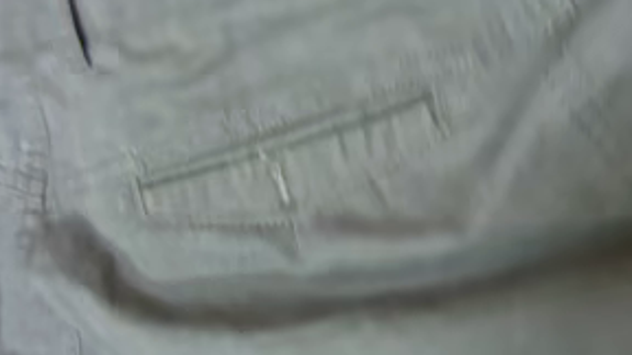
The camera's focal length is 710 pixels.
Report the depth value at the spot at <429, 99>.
approx. 0.26 metres

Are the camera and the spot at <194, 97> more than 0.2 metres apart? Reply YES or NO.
YES

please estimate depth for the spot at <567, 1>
approx. 0.23 metres

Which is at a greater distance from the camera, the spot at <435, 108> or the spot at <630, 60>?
the spot at <435, 108>

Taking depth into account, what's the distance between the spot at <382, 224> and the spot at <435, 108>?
approx. 0.05 metres

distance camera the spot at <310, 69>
approx. 0.28 metres

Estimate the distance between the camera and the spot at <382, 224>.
approx. 0.27 metres

